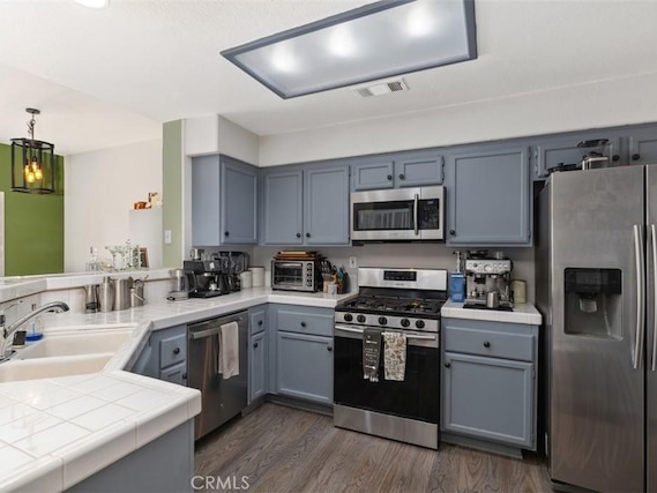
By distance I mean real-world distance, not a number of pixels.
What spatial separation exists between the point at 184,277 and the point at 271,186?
3.82 feet

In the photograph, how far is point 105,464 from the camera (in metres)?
0.75

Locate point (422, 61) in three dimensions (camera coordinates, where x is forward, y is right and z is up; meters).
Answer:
(2.07, 0.53, 1.05)

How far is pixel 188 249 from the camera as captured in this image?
10.2 ft

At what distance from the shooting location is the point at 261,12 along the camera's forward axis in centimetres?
163

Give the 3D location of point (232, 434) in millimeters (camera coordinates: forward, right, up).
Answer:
(2543, -674, -1323)

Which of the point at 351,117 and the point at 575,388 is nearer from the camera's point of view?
the point at 575,388

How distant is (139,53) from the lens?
199 cm

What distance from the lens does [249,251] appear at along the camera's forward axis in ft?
12.5

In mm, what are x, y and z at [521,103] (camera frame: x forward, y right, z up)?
(2545, 1346, 1000)

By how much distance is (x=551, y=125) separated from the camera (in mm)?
2462

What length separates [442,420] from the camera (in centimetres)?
244

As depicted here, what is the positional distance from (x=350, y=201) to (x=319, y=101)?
0.85 metres

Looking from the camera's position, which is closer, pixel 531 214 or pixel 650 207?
pixel 650 207

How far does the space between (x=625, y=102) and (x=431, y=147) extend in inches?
47.3

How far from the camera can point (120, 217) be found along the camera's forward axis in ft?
14.7

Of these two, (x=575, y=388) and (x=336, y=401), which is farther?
(x=336, y=401)

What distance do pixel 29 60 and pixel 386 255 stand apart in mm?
2766

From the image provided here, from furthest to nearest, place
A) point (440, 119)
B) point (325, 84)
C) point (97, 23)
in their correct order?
1. point (440, 119)
2. point (325, 84)
3. point (97, 23)

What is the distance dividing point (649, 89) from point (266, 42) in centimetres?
233

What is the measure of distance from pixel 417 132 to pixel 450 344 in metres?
1.62

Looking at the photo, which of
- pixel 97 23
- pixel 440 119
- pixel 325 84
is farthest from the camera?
pixel 440 119

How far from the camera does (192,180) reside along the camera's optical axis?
3.13 meters
